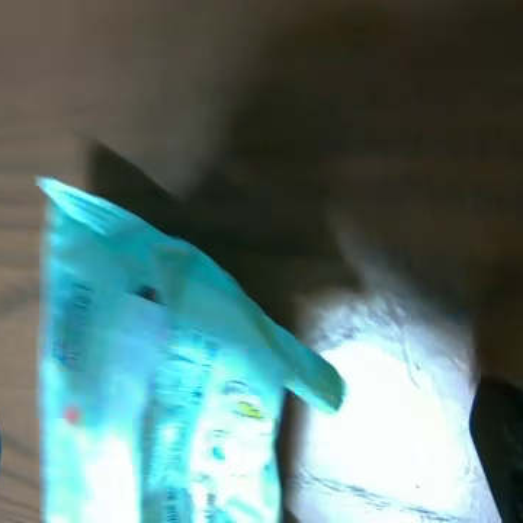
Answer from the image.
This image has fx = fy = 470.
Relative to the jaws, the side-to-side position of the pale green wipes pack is 1 cm left.
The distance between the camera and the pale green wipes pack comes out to 10 cm.
